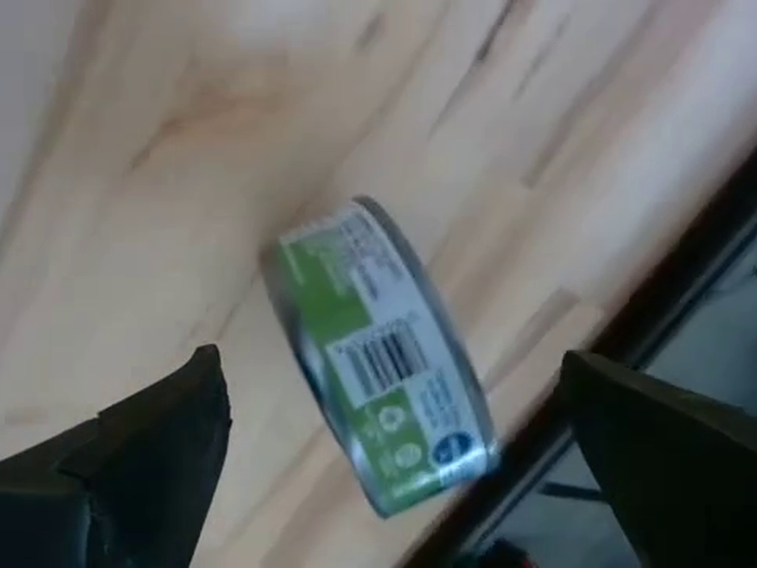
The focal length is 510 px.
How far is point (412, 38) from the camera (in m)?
0.15
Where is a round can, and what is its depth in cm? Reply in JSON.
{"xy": [377, 349], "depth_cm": 10.5}
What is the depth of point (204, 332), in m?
0.17
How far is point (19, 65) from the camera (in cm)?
12.0
